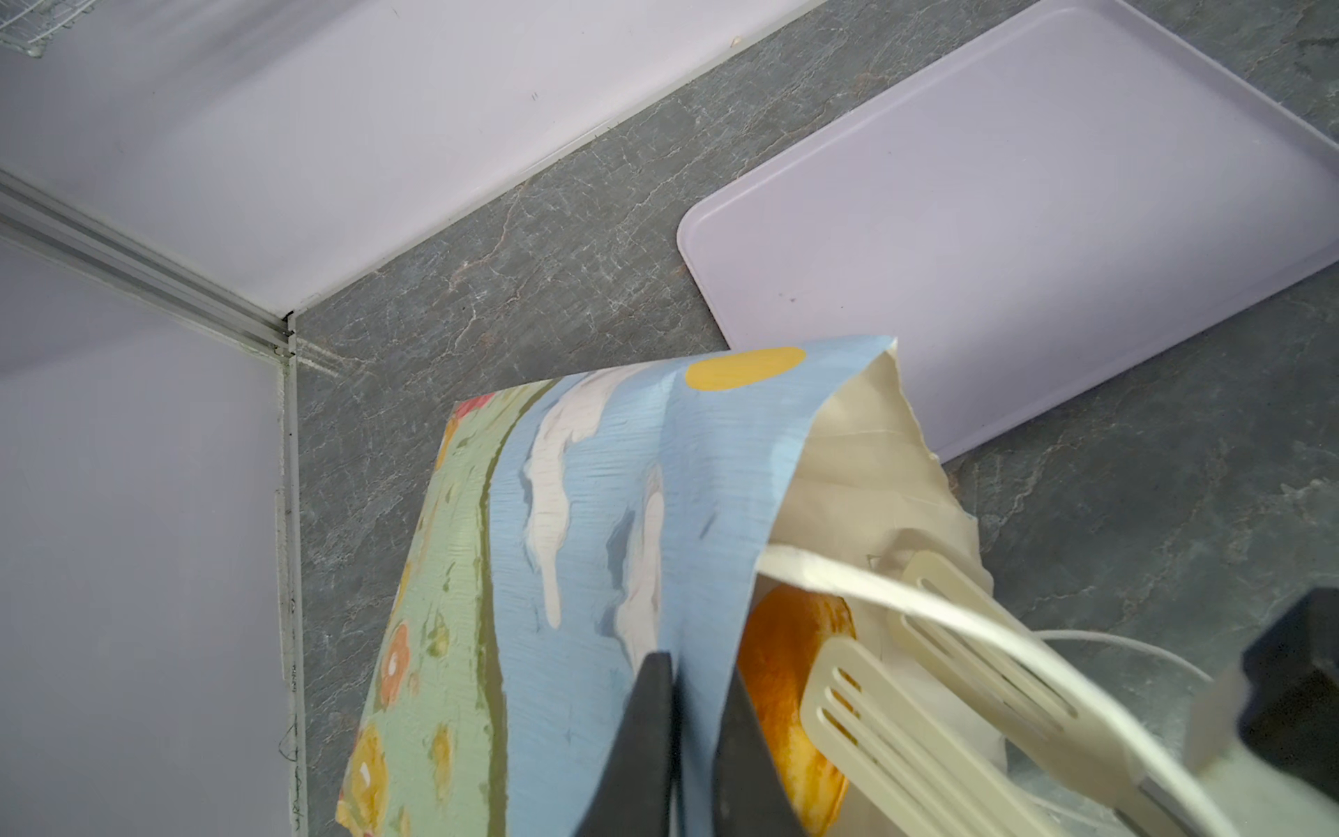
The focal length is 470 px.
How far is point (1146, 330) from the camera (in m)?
0.29
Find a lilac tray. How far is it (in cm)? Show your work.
Pixel: (1071, 196)
Edge pixels: (938, 61), (1103, 380)
Apparent size = √((1103 − 938)² + (380 − 61)²) = 359 px
Actual size ≈ 27.5 cm
Distance = focal length × actual size ÷ apparent size = 470 × 27.5 ÷ 359 = 36.0 cm
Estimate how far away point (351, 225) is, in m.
0.50
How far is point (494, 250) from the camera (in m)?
0.48
